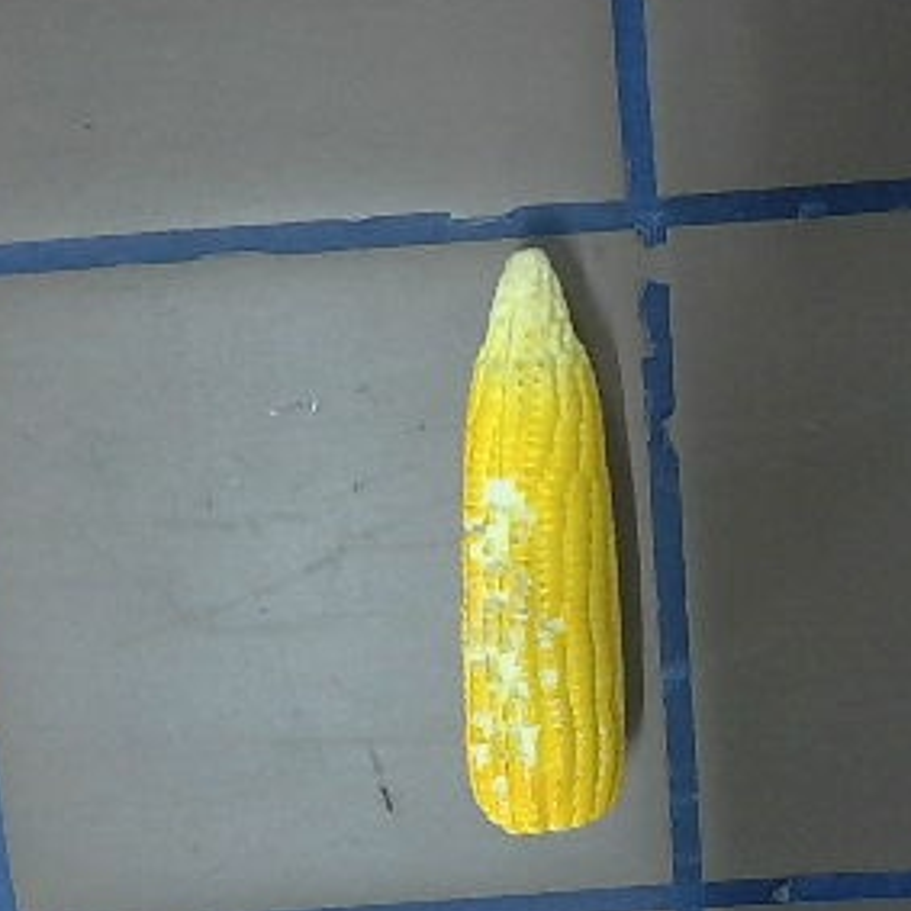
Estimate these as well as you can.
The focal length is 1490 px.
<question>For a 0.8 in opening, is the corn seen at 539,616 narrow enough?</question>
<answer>nope</answer>
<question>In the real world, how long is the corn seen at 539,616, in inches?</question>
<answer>I'd put the corn seen at 539,616 at 7.3 in.</answer>
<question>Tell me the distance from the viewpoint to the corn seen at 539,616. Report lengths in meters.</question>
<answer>It's roughly 0.465 m from the lens.</answer>
